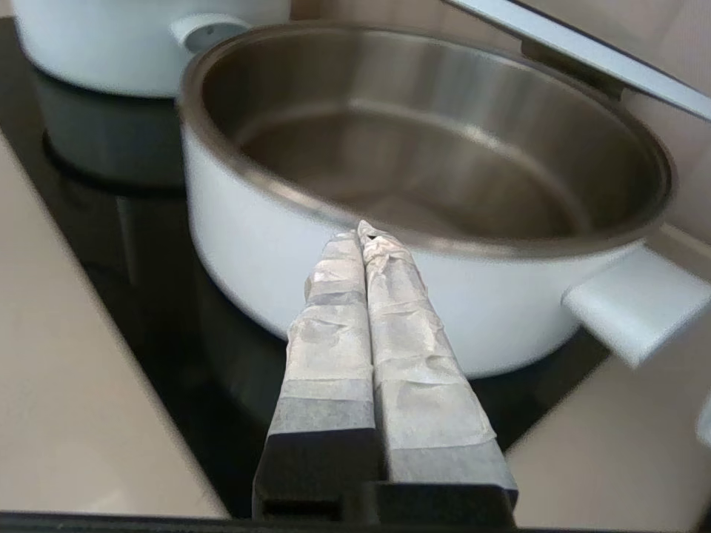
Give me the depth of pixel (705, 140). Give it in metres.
0.419
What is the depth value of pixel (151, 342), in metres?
0.283
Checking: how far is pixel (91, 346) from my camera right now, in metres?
0.274
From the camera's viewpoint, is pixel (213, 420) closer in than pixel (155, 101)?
Yes
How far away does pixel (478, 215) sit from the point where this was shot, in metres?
0.434
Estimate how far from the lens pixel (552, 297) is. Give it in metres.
0.259
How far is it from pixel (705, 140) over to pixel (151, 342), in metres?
0.467
